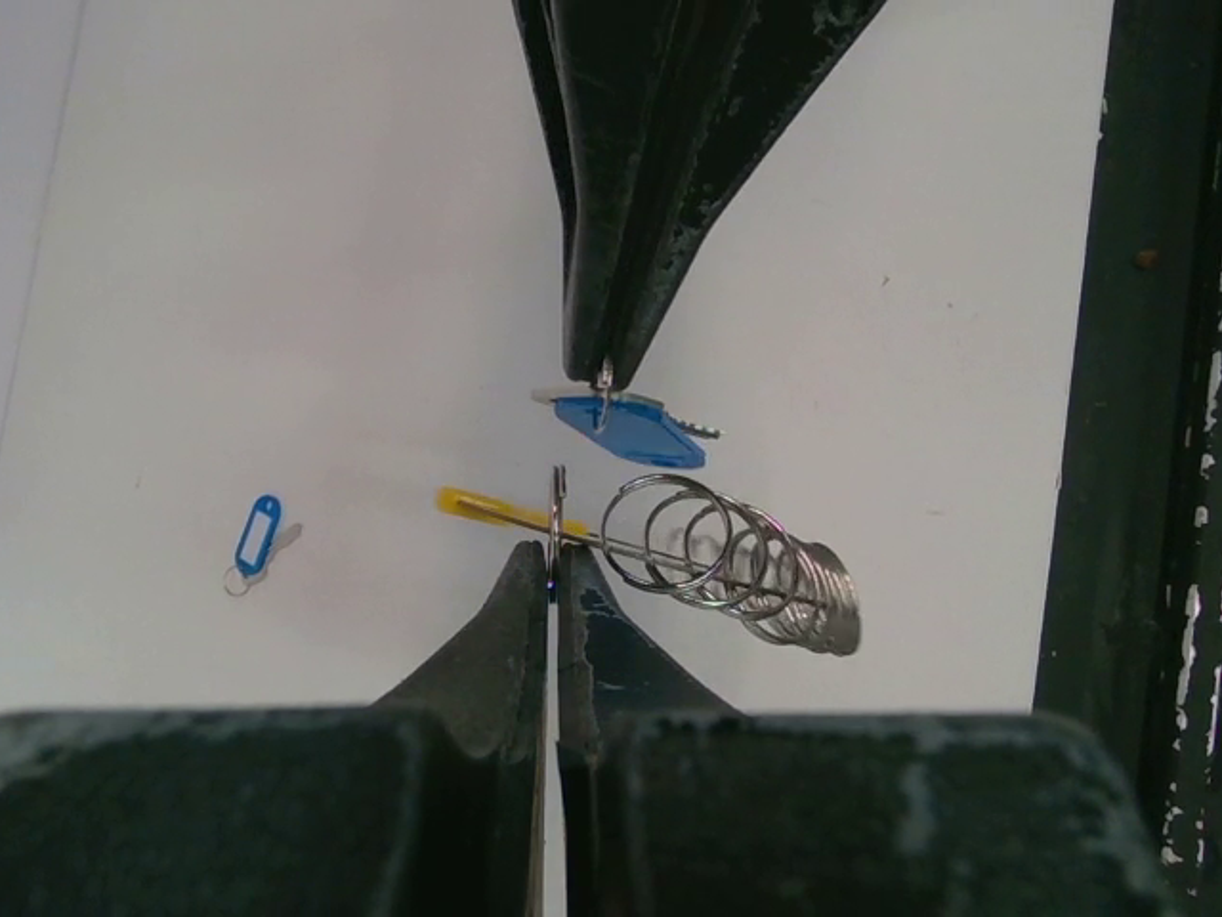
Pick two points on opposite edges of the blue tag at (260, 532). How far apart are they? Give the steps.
True span ≈ 4.9 cm
Edge pixels: (244, 576), (273, 498)
Span in the image = √((273 - 244)² + (576 - 498)²) = 83 px
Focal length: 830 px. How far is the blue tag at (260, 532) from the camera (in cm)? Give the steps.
Depth = focal length · true span / span in the image = 830 · 4.9 / 83 = 49.0 cm
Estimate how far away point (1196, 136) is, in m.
0.295
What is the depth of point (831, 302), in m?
0.342
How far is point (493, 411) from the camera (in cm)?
41.7
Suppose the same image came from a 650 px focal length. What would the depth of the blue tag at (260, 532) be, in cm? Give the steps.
Depth = focal length · true span / span in the image = 650 · 4.9 / 83 = 38.4 cm
